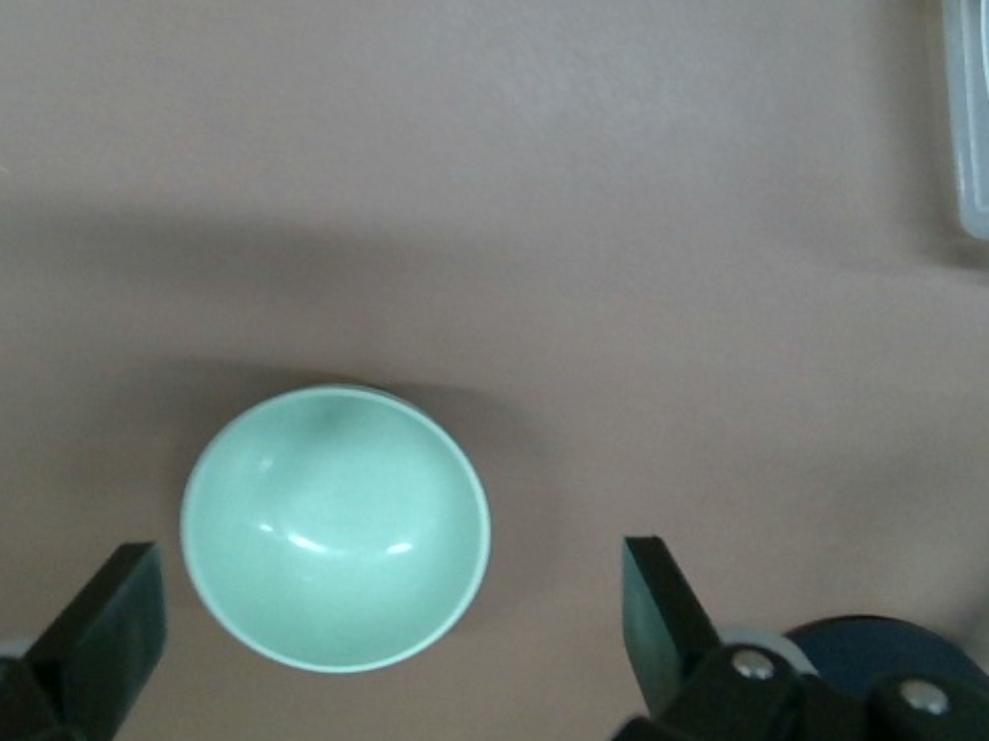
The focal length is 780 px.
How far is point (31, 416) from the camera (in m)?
0.387
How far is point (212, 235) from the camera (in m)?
0.375
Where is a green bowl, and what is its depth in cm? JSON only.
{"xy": [336, 523], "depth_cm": 39.0}
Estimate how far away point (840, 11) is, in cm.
36.2
